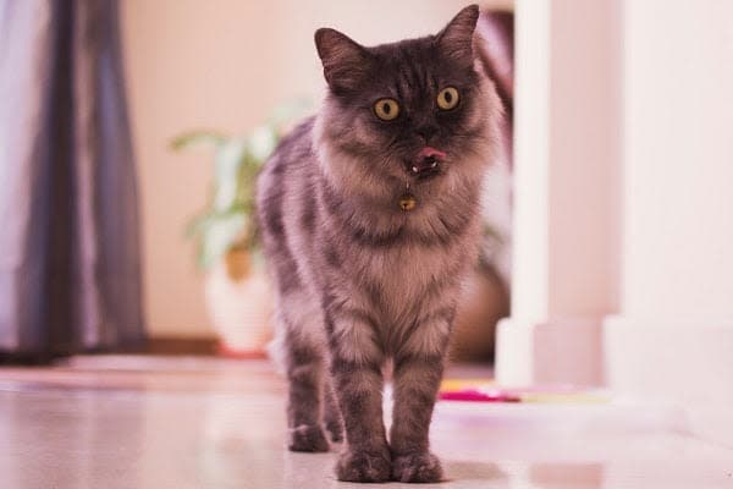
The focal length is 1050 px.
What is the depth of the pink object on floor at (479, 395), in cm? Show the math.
Opposite edges: (439, 395), (519, 397)
True span ≈ 17.3 cm
Apparent span = √((519 - 439)² + (397 - 395)²) = 80 px
Distance from the camera = focal length · true span / apparent span = 1050 · 17.3 / 80 = 227.1 cm
